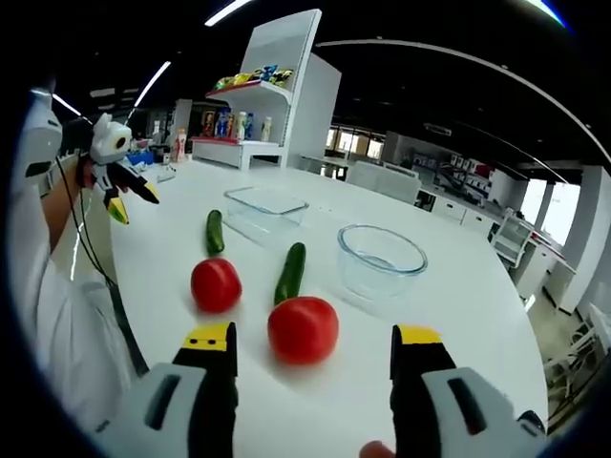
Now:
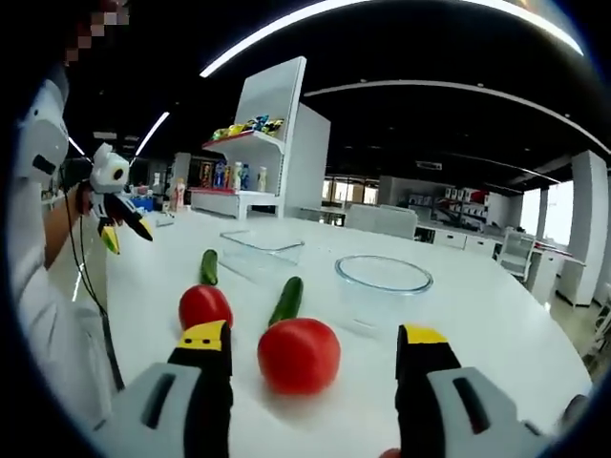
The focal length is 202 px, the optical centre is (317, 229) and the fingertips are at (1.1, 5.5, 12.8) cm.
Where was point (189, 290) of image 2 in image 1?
[199, 264]
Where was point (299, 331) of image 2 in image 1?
[304, 310]
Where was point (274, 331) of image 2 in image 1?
[282, 309]
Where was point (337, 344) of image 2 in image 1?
[337, 322]
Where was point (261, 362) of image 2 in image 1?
[269, 336]
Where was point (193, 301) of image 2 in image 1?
[204, 277]
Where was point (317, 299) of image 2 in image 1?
[318, 265]
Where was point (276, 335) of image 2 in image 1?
[283, 313]
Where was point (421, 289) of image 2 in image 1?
[416, 271]
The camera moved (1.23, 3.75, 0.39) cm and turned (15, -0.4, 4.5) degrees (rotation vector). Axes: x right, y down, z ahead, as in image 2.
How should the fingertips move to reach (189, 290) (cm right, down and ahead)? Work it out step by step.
Match in image 1: (199, 264)
Lens distortion: too large to triangulate
Estimated depth ≈ 19.1 cm
Right of the camera ≈ -14.7 cm
Down from the camera ≈ 7.1 cm
From the fingertips = (right, down, depth) − fingertips = (-14.7, 7.1, 19.1) − (1.1, 5.5, 12.8) = (-15.8, 1.6, 6.3) cm
Between the fingers? no
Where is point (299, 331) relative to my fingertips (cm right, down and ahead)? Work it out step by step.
Match in image 1: (304, 310)
Lens distortion: small
Corrected for the turn = (304, 310) rotated by (-15, 0.4, -4.5) degrees = (313, 381)
Disparity in y = 381 − 331 = 50 px
Pixels from centre = 381 − 229 = 152 px
Depth = (focal length × move down − pixels from centre × move ahead) ÷ disparity = (202 × 3.75 − 152 × 0.39) ÷ 50 = (757.5 − 59.28) ÷ 50 = 698.22 ÷ 50 = 14.0 cm
Right of the camera ≈ -1.4 cm
Down from the camera ≈ 7.9 cm
From the fingertips = (right, down, depth) − fingertips = (-1.4, 7.9, 14.0) − (1.1, 5.5, 12.8) = (-2.5, 2.4, 1.2) cm
Between the fingers? no
